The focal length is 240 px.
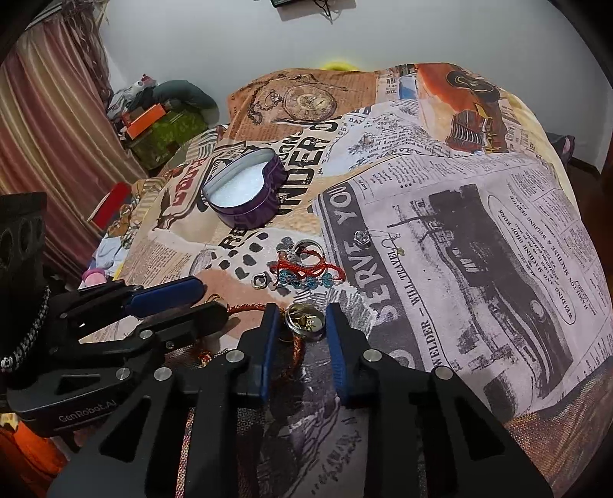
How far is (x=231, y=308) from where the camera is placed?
0.466 feet

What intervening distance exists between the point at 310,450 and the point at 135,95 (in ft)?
6.097

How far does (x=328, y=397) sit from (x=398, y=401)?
0.140 feet

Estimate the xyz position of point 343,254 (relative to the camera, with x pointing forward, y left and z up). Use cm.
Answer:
(15.2, -2.8, -0.1)

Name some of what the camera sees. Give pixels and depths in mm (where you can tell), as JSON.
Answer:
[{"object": "green bag", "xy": [165, 132], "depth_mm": 1223}, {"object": "newspaper-print cover", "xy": [479, 230], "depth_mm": 143}, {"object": "small silver charm", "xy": [361, 238], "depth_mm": 157}, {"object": "square ring", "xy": [259, 282]}]

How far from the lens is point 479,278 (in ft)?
0.381

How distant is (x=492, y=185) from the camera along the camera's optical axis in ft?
0.521

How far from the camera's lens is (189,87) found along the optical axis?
1169 millimetres

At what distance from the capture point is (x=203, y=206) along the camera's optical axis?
0.307 meters

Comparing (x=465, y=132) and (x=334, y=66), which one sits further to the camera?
(x=334, y=66)

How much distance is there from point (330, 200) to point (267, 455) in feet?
0.543

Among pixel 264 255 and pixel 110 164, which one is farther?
pixel 110 164

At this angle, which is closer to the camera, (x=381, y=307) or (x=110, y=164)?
(x=381, y=307)

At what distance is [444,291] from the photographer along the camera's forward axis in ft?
0.375

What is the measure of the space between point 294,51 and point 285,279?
143.7 cm

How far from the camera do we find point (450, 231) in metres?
0.146

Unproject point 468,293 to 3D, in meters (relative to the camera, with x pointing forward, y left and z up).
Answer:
(0.111, -0.098, -0.023)

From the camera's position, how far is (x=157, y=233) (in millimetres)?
289
